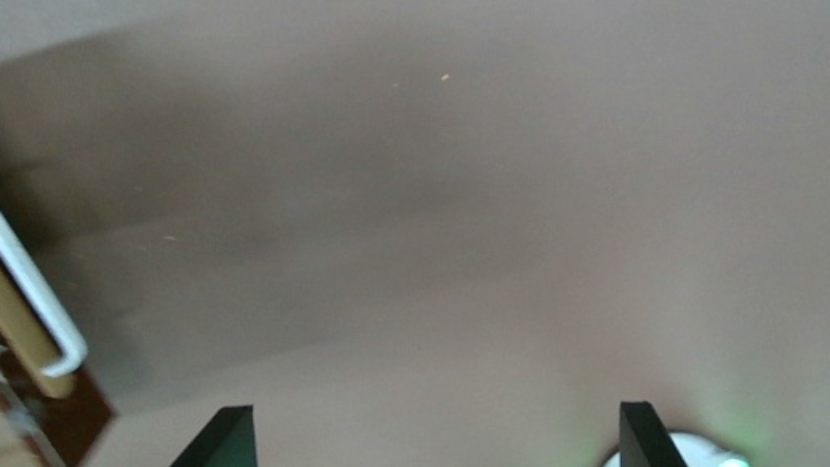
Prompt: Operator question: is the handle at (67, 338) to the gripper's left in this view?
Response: yes

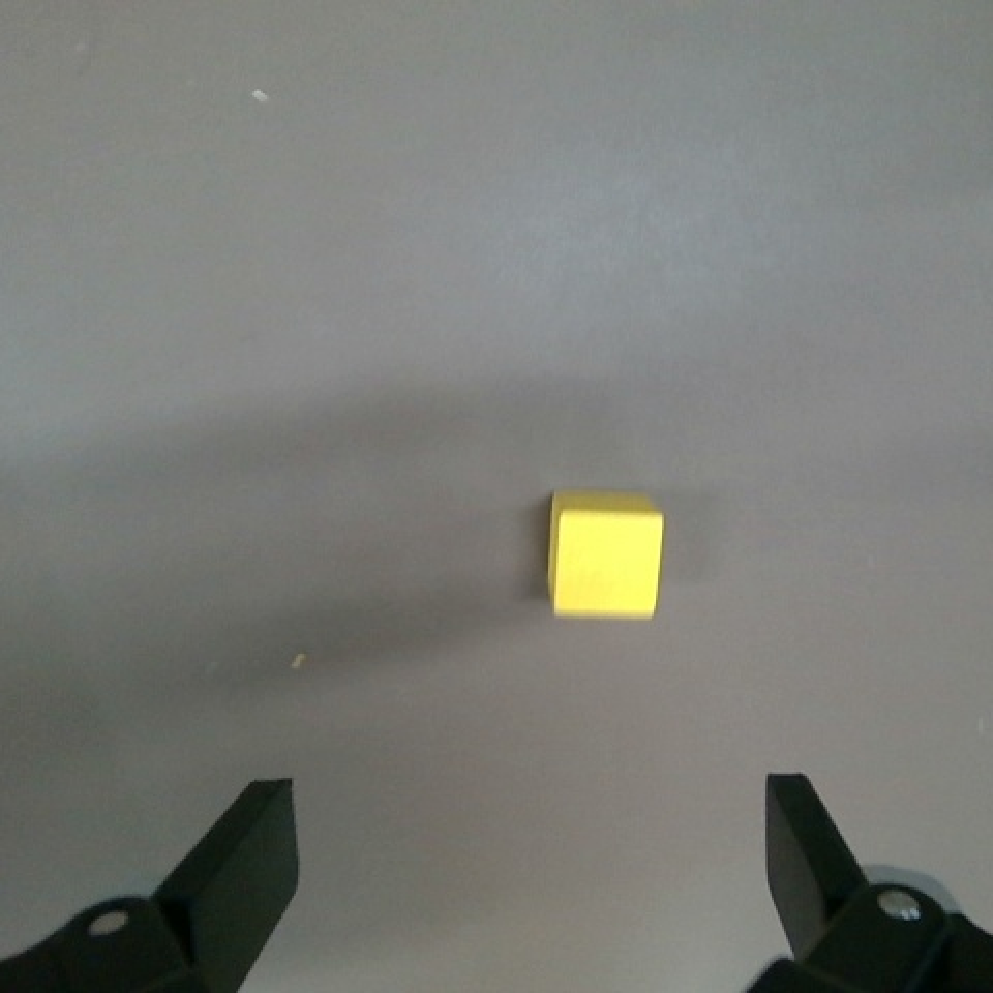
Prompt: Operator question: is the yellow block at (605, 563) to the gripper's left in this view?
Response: no

